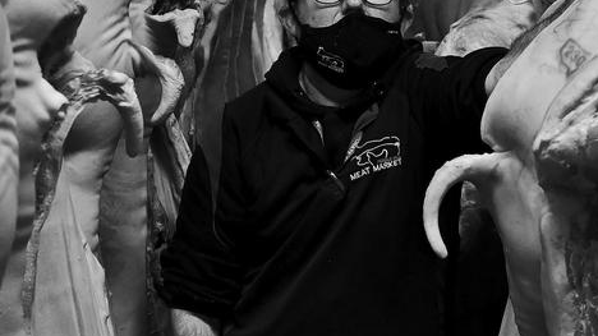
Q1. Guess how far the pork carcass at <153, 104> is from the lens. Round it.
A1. roughly 11 feet

